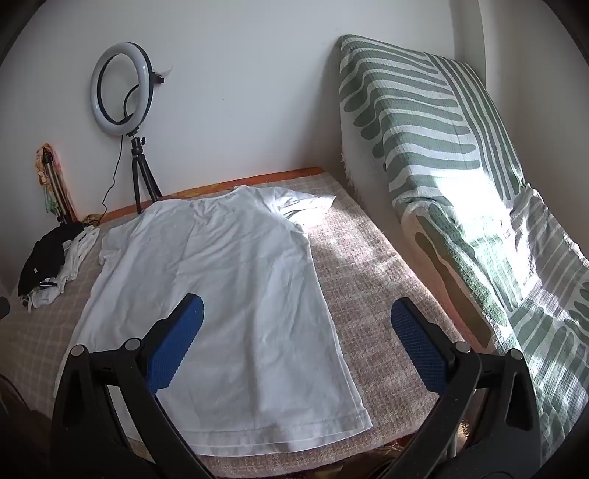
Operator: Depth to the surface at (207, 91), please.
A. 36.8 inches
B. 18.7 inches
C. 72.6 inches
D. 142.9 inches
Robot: B
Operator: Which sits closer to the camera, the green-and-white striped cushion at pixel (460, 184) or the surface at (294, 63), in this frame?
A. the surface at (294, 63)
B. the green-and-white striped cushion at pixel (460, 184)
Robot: B
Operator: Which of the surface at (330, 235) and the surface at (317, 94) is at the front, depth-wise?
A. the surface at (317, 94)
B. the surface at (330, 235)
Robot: B
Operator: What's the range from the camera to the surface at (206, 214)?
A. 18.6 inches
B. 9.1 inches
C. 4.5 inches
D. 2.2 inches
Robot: A
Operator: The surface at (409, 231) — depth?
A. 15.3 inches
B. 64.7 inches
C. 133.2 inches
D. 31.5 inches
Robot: A
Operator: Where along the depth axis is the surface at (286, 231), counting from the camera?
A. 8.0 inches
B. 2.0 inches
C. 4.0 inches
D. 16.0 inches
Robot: D
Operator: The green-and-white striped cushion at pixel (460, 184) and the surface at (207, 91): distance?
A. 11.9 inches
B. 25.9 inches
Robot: B
